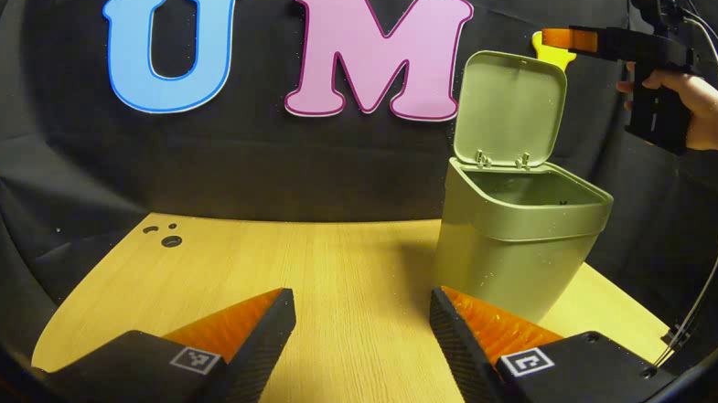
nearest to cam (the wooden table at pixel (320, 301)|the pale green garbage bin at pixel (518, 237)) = pale green garbage bin
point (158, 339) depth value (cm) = 7.6
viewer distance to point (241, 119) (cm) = 50.8
